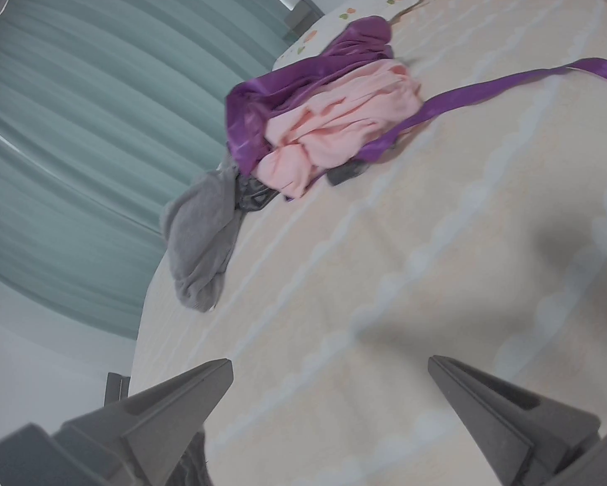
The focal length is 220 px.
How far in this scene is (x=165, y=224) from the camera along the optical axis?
356 mm

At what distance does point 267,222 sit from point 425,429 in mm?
286

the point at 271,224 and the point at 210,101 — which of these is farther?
the point at 210,101

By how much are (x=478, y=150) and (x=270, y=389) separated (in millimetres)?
253

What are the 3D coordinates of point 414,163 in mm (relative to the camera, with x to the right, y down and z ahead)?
(89, -66, 157)

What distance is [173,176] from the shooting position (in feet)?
4.309

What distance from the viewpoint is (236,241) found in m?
0.365

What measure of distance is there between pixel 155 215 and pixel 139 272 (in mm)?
593

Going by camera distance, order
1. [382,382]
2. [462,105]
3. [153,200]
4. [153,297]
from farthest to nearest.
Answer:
[153,200] → [153,297] → [462,105] → [382,382]

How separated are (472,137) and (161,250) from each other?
1.922 metres

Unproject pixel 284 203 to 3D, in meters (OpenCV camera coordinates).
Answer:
(-0.025, -0.053, 0.293)

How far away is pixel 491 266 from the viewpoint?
89mm

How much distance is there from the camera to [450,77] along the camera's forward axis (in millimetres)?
156

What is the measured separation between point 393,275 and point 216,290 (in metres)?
0.282

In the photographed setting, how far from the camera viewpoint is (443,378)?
6.5cm

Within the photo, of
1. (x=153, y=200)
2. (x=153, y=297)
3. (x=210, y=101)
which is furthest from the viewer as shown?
(x=153, y=200)

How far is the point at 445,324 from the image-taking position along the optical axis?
3.77 inches

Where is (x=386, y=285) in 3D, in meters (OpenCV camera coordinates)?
(0.054, 0.027, 0.133)

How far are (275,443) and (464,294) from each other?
0.180 m

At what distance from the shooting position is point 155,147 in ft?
3.850

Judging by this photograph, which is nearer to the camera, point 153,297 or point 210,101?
point 153,297

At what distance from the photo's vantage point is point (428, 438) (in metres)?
0.072

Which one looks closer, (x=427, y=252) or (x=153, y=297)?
(x=427, y=252)
